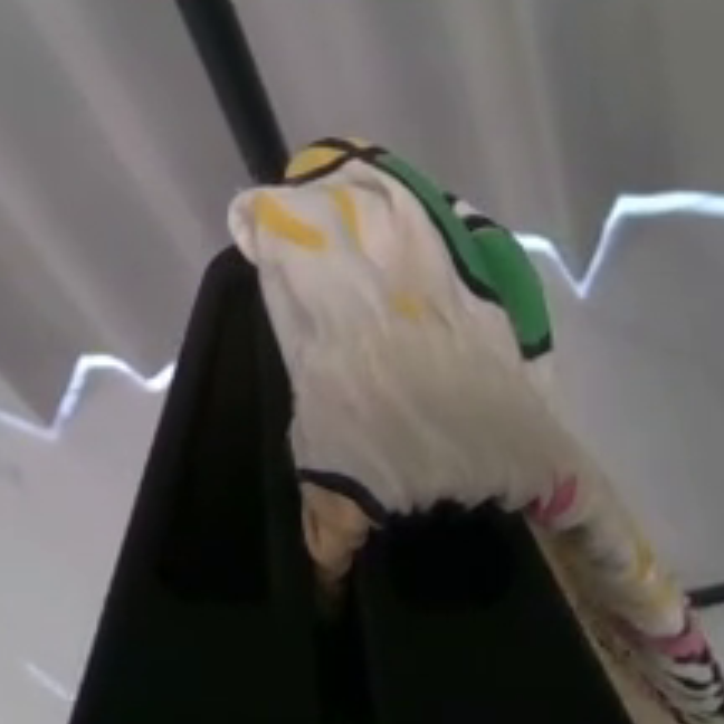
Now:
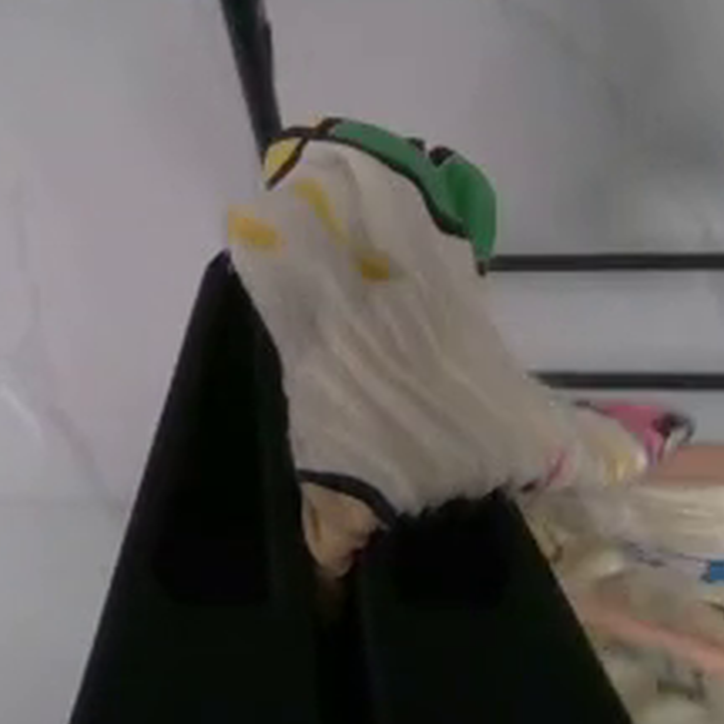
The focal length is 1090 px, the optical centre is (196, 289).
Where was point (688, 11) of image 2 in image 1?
out of view
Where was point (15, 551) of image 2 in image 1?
out of view
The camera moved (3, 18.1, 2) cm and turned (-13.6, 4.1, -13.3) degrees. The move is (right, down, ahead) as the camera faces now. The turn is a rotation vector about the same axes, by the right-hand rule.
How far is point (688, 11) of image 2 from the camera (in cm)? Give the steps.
Match in image 1: out of view, so can't triangulate
Depth ~ 133.1 cm
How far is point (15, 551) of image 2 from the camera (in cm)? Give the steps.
Match in image 1: out of view, so can't triangulate
Depth ~ 117.4 cm
